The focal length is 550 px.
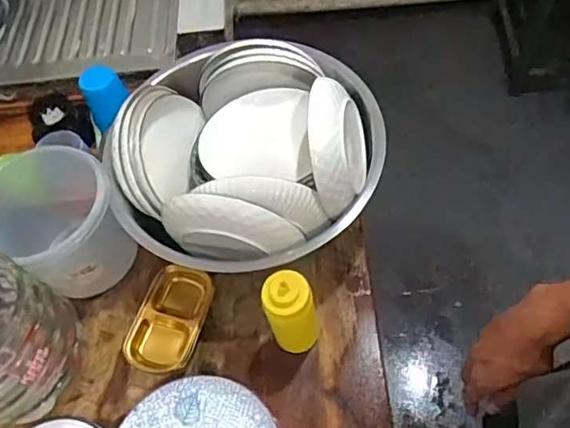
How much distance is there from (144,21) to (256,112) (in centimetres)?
35.7

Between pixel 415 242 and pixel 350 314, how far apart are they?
1.122 metres

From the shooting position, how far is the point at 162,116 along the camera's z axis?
808 millimetres

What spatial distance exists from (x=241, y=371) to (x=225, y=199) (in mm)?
252

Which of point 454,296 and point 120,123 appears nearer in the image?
point 120,123

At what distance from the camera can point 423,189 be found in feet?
6.168

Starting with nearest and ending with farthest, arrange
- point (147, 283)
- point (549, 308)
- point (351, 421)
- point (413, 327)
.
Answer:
point (549, 308)
point (351, 421)
point (147, 283)
point (413, 327)

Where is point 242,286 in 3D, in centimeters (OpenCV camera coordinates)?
(-5.8, 10.2, 80.4)

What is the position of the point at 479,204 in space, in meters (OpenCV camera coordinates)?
(0.708, -0.036, 1.952)

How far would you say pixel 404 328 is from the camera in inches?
58.92

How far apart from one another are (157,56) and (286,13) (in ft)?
3.509

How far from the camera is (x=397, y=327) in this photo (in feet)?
4.914

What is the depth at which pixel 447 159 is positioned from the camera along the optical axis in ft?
6.237

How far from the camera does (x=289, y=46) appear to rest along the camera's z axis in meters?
0.785

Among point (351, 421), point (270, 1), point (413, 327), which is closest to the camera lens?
point (351, 421)

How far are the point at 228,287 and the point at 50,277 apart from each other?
232mm

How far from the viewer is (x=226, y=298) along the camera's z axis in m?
0.801

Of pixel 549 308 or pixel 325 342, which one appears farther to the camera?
pixel 325 342

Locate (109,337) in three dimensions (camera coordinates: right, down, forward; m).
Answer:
(-0.237, 0.166, 0.792)

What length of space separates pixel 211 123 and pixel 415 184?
117.1cm

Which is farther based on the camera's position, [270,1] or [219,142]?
[270,1]

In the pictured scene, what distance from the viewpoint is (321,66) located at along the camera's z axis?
0.809 m

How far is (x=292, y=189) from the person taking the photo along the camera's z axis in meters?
0.683
